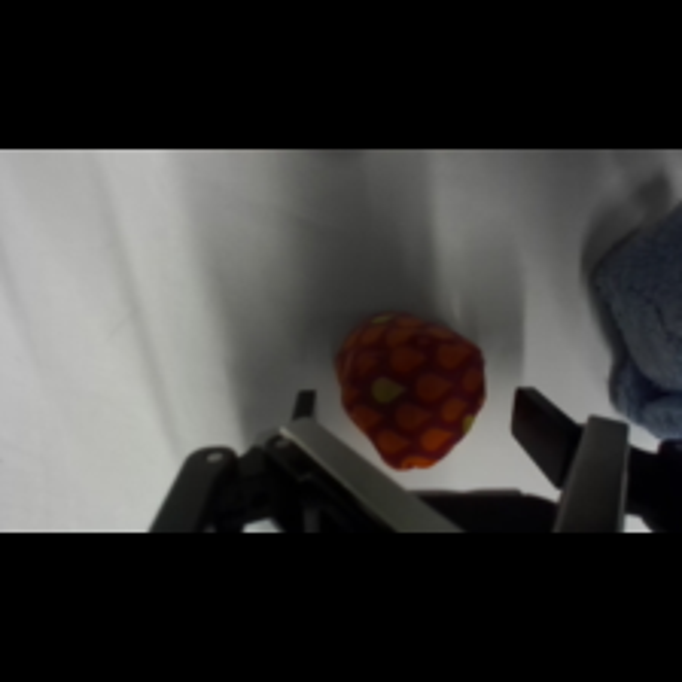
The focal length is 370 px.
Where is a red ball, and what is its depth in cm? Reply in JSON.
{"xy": [412, 391], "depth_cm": 15.6}
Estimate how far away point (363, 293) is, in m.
0.19
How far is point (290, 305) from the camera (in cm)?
18.7
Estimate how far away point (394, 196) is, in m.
0.17
